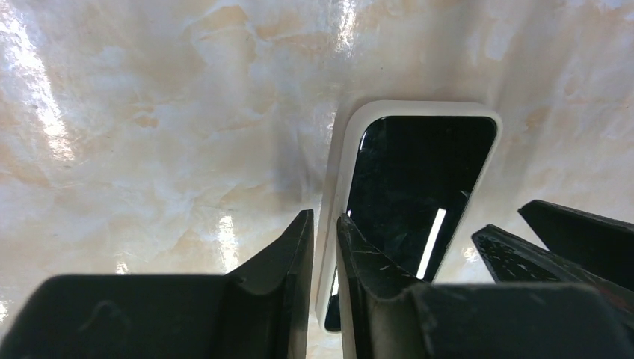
Query: What's the camera depth reading for the spot at pixel (x=473, y=45) in cm?
Result: roughly 13.5 centimeters
Query: How far away does the spot at pixel (x=350, y=156) sit from the point where this was shot in cm?
Result: roughly 13.8 centimeters
Query: does the spot at pixel (x=415, y=170) sit closer to the lens than the spot at pixel (x=398, y=14) does
(yes/no)
Result: no
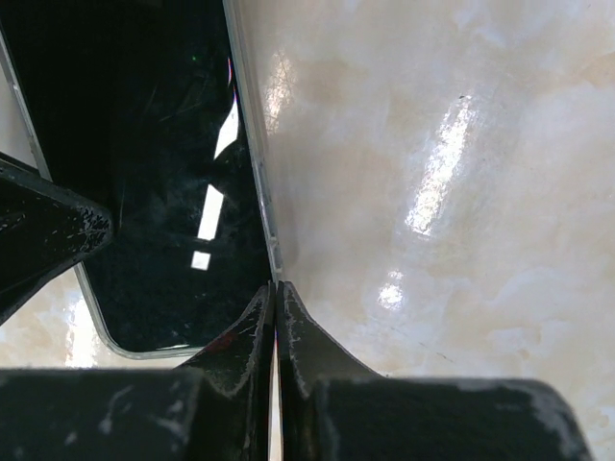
Query: What's the camera depth reading for the spot at pixel (x=375, y=24) in cm?
Result: roughly 12.7 centimeters
Query: How far away does the spot at pixel (x=512, y=288) sit from the point where this was shot in cm?
Result: roughly 15.5 centimeters
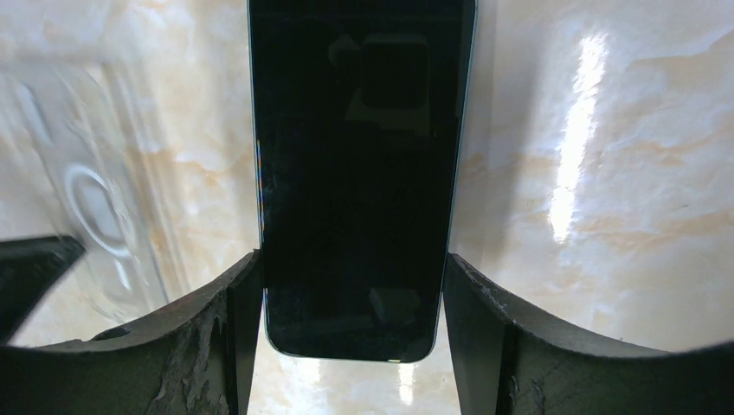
Query: What's the camera depth reading for the spot at pixel (x=688, y=63) in cm?
Result: roughly 11.2 centimeters
Query: How far away does the spot at pixel (x=634, y=329) sit from the point where this was shot in cm?
Result: roughly 15.6 centimeters
